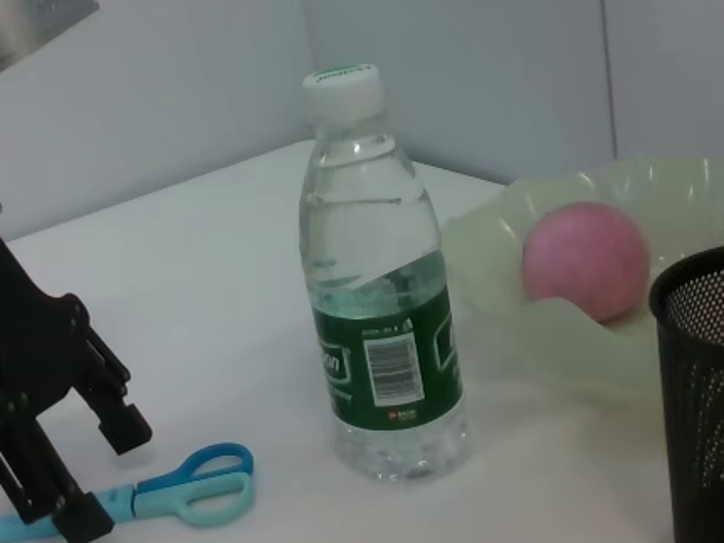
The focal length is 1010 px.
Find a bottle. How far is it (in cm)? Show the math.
Pixel: (368, 222)
Edge pixels: (344, 68), (405, 478)
Apparent size = √((405 − 344)² + (478 − 68)²) = 415 px
Physical size ≈ 17.9 cm
Distance from the camera = focal length × physical size / apparent size = 1010 × 17.9 / 415 = 43.6 cm
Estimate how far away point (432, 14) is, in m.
0.79
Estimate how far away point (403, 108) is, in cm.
86.9
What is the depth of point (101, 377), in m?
0.47
